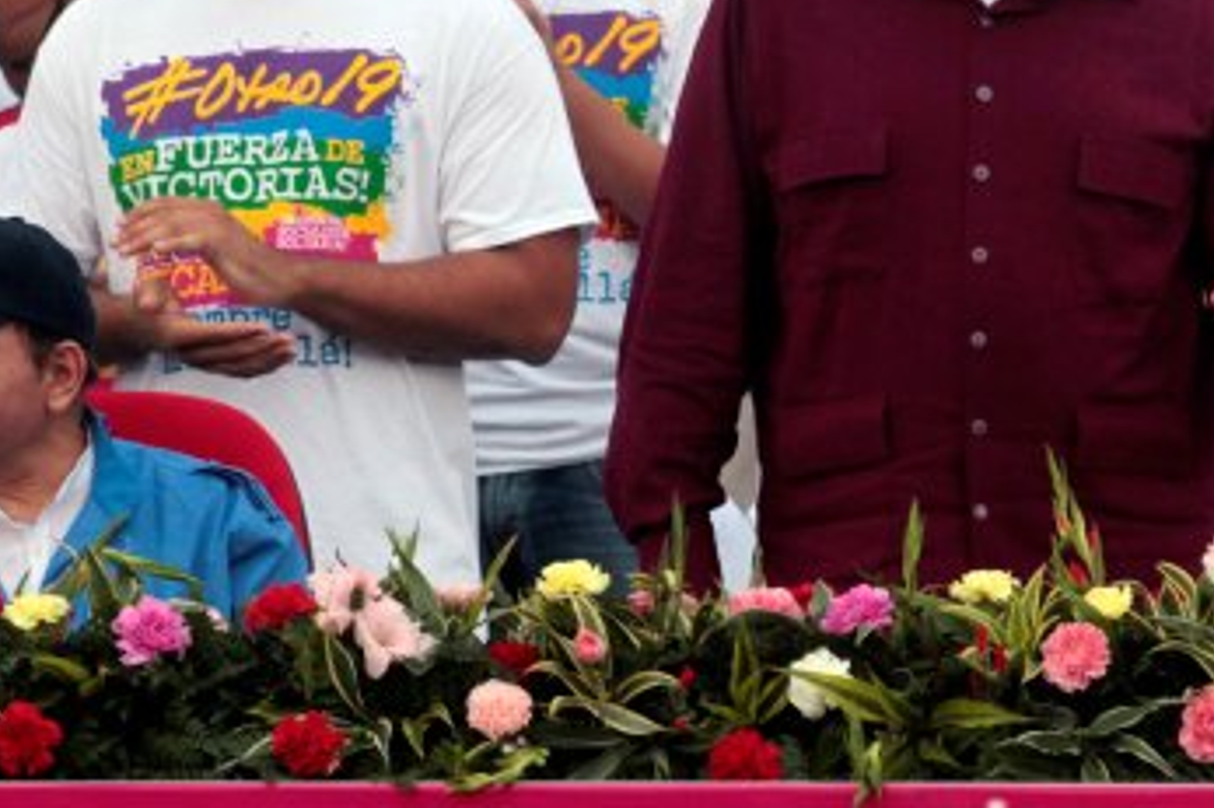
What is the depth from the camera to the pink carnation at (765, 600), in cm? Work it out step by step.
Edge pixels: (727, 599), (801, 605)
True size across the view ≈ 8.5 cm
Apparent size = √((801 - 727)² + (605 - 599)²) = 74 px
Focal length ≈ 9290 px
Depth = focal length × true size / apparent size = 9290 × 8.5 / 74 = 1067.1 cm
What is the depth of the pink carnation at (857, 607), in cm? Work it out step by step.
Edge pixels: (820, 624), (893, 599)
True size across the view ≈ 8.7 cm
Apparent size = √((893 - 820)² + (624 - 599)²) = 77 px
Depth = focal length × true size / apparent size = 9290 × 8.7 / 77 = 1049.6 cm
